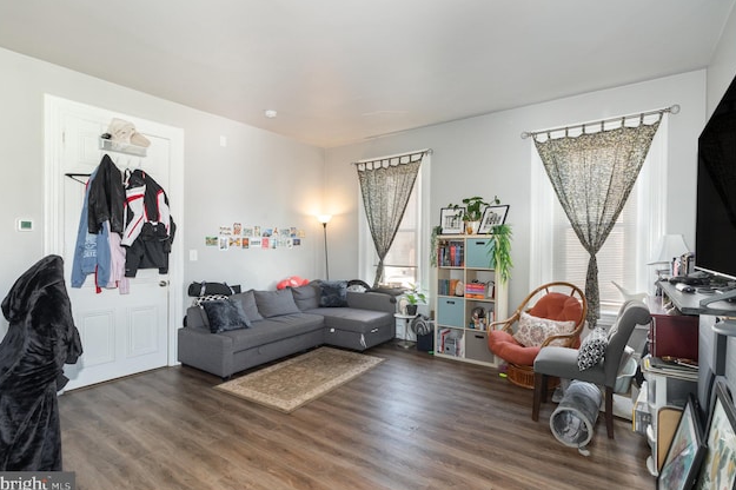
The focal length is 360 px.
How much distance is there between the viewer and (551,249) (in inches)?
157

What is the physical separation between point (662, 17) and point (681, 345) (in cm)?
219

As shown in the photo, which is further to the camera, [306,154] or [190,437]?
[306,154]

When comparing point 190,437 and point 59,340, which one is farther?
point 190,437

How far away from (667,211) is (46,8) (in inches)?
202

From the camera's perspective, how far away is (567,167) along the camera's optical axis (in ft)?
12.6

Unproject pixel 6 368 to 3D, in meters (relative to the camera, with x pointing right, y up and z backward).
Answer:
(-1.73, -0.59, -1.75)

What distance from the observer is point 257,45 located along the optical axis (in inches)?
112

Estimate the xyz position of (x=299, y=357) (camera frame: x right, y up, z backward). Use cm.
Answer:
(-79, -130, -421)

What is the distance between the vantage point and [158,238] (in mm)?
3764

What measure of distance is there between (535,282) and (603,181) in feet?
4.02

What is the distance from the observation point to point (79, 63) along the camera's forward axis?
10.4ft

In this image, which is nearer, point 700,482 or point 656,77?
point 700,482

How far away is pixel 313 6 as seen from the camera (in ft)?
7.84

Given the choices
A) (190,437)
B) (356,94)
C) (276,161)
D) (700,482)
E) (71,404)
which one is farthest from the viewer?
(276,161)

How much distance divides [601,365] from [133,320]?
165 inches

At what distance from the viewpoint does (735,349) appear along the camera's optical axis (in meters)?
1.51

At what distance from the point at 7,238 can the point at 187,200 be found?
153 cm

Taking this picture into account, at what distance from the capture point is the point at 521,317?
3.70 metres

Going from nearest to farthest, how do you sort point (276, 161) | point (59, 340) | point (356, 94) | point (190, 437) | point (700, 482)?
point (700, 482) → point (59, 340) → point (190, 437) → point (356, 94) → point (276, 161)

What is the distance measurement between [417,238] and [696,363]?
10.7 feet

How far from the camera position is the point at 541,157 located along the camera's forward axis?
3979 mm

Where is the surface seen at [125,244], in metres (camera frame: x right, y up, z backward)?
(-2.35, 0.01, -3.53)
